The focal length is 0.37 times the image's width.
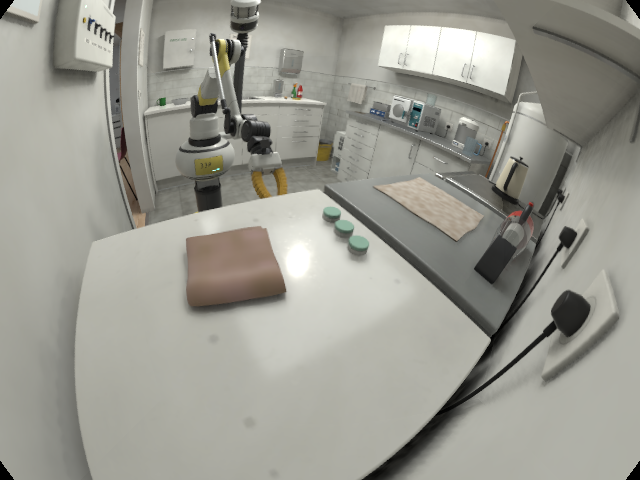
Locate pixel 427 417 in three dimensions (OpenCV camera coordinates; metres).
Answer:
(0.130, 0.215, 0.205)

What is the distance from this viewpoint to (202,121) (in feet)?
3.017

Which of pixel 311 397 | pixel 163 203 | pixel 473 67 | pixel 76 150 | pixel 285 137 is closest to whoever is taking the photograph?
pixel 311 397

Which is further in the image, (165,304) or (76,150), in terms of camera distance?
(76,150)

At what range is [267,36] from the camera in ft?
6.994

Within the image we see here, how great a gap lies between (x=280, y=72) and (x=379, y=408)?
11.289ft

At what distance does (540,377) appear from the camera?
113mm

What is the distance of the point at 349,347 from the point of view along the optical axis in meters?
0.282

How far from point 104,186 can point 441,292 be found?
112.6cm

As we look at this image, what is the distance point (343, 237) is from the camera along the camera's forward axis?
1.533ft

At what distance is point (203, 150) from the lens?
985mm

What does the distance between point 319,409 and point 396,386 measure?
100mm

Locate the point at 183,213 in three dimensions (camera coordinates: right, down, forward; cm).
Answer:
(-125.2, -24.3, 189.0)

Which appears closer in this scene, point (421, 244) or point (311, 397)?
point (311, 397)

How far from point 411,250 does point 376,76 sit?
2888 mm

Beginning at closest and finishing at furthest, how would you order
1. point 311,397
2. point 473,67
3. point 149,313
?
point 311,397 < point 149,313 < point 473,67

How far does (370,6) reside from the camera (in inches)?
68.45

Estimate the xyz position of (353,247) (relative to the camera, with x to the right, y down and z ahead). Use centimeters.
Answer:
(6.1, 1.4, 42.3)

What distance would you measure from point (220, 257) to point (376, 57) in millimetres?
3151

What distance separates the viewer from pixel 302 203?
55.9cm

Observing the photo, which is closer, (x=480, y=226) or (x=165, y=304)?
(x=165, y=304)

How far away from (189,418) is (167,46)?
3025 millimetres

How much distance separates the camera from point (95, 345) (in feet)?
0.637
